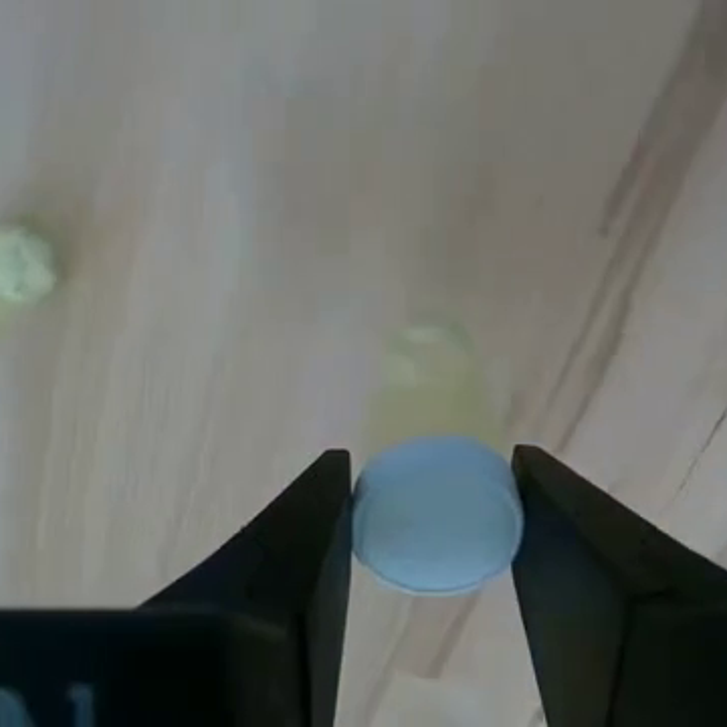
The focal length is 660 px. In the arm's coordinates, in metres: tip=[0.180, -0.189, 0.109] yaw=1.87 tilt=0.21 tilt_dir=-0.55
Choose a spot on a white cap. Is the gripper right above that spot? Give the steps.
White cap: at (439, 513)
Going straight down, the gripper lands at: (418, 479)
Error right in the picture ≈ 0.003 m
Error up in the picture ≈ 0.006 m (as if seen from straight overhead; perspective puts the point's pixel below the landing spot)
Picture right, in the arm's axes = (cos(yaw), sin(yaw)) = (cos(1.87), sin(1.87)) = (-0.295, 0.956)
Picture up, in the arm's axes = (-sin(yaw), cos(yaw)) = (-0.956, -0.295)
Move = error right · picture right + error up · picture up = 0.003 · (-0.295, 0.956) + 0.006 · (-0.956, -0.295) = (-0.007, 0.001) m
Goal = tip + move = (0.180, -0.189) + (-0.007, 0.001) = (0.173, -0.188) m
Length of the move = √((-0.007)² + 0.001²) = 0.007 m
Lined up (within 0.02 m)? 0.007 < 0.02, so yes
